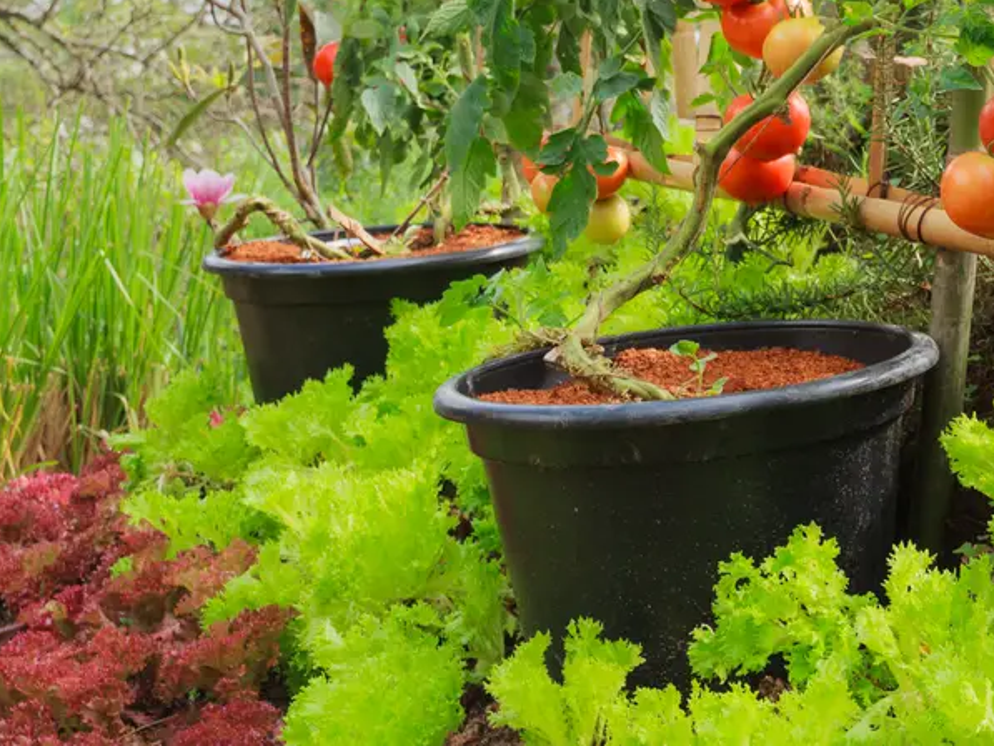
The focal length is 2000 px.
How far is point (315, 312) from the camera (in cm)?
202.1
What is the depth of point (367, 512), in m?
1.470
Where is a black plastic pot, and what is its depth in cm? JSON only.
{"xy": [690, 477], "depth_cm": 131.8}
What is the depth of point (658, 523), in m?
1.328
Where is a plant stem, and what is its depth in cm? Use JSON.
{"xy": [708, 182], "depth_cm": 144.3}
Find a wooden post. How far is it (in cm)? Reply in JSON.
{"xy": [949, 358], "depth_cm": 150.0}
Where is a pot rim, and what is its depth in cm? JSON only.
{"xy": [701, 405], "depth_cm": 128.8}
